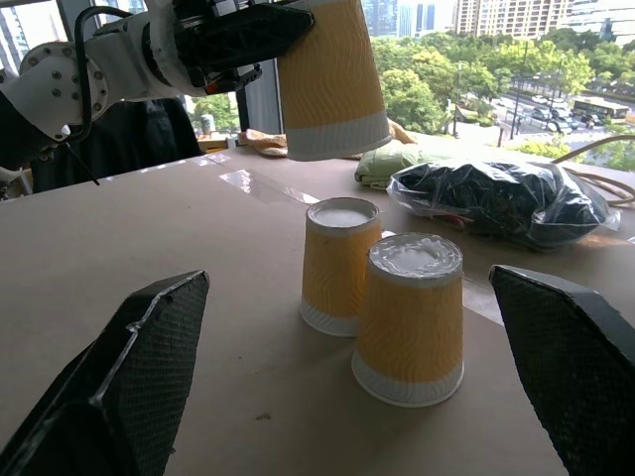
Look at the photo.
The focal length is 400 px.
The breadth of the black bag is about 7.6 cm.
